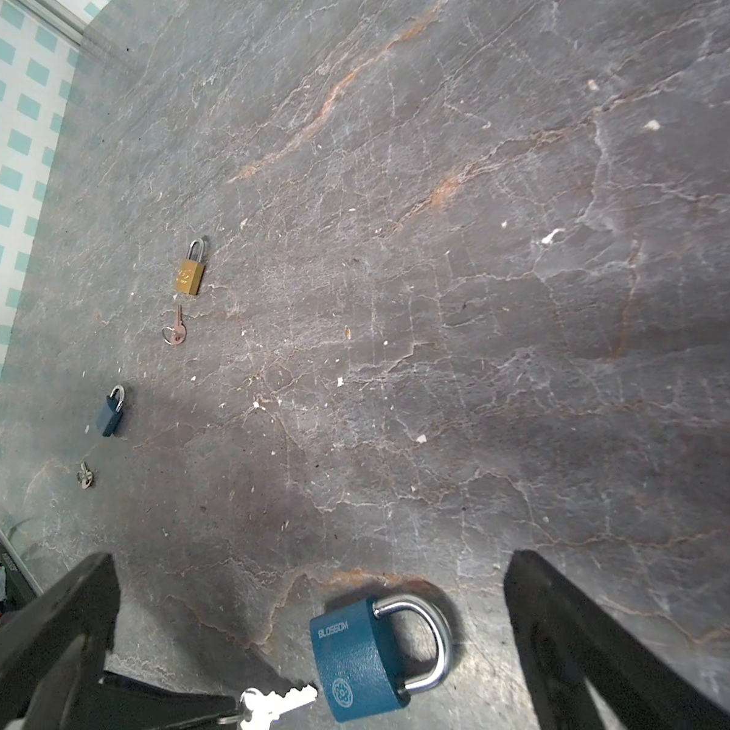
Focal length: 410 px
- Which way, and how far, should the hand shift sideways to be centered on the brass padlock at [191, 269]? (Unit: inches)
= left 3.6
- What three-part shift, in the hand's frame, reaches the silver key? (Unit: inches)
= left 0.8, down 6.2 and forward 1.9
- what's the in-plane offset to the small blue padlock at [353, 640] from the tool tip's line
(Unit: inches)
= right 0.7 and down 3.7
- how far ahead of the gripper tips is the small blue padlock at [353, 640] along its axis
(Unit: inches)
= 1.6
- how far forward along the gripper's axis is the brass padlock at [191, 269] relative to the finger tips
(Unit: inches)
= 9.7
